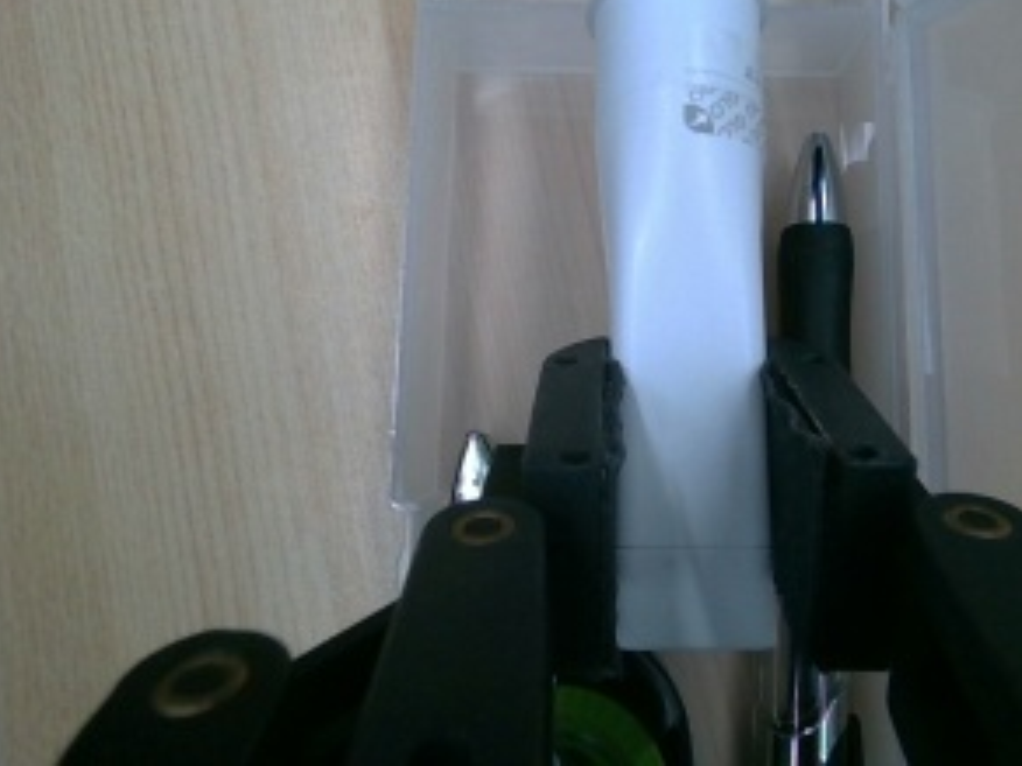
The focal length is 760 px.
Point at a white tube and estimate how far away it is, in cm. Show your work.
Position in the image: (680, 243)
Endpoints: (610, 301), (761, 299)
Apparent span = √((761 − 610)² + (301 − 299)²) = 151 px
Real span ≈ 1.7 cm
Distance = focal length × real span / apparent span = 760 × 1.7 / 151 = 8.6 cm
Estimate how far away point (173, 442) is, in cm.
12.4
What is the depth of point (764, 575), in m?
0.081
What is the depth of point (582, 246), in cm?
12.8
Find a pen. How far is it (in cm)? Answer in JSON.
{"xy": [820, 278], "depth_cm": 11.7}
